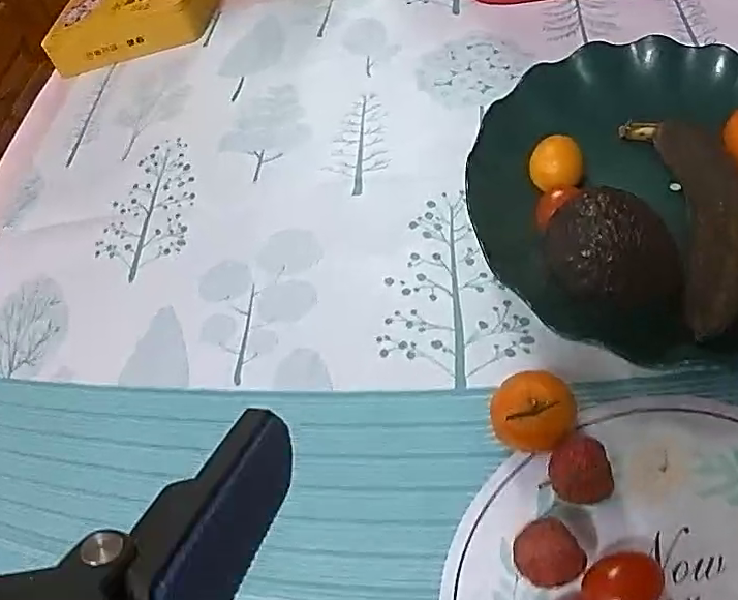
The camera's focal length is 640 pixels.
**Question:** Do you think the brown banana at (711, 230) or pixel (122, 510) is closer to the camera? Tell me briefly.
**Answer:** That's the brown banana at (711, 230).

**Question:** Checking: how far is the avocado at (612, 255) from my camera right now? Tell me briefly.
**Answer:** I'd say 27.7 cm.

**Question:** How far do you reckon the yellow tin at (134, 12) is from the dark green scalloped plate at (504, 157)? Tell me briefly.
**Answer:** That's roughly 39.5 cm.

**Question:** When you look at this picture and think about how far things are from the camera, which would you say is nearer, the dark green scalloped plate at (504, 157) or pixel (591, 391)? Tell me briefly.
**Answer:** Pixel (591, 391) is the nearer one.

